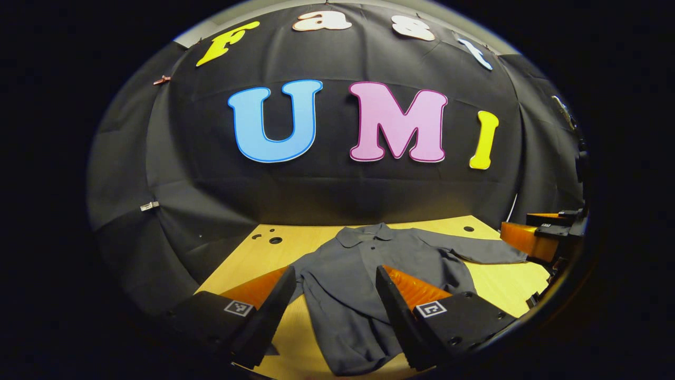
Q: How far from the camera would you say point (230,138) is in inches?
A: 19.7 inches.
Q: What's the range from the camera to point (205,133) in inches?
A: 19.0 inches.
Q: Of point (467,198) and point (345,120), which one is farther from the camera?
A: Point (467,198).
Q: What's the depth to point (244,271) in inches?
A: 16.2 inches.
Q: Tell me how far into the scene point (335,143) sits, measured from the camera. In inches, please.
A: 20.5 inches.
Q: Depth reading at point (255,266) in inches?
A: 17.3 inches.
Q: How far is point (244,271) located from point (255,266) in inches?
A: 1.7 inches.
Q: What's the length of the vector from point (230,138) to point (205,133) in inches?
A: 5.4 inches.
